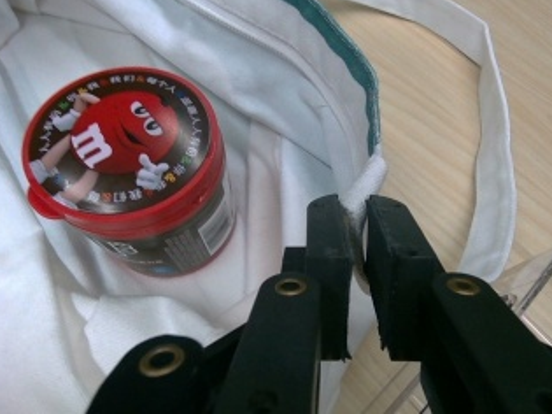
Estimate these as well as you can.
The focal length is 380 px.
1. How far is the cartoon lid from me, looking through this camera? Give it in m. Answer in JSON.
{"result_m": 0.128}
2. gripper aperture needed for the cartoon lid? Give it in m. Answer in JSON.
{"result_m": 0.061}
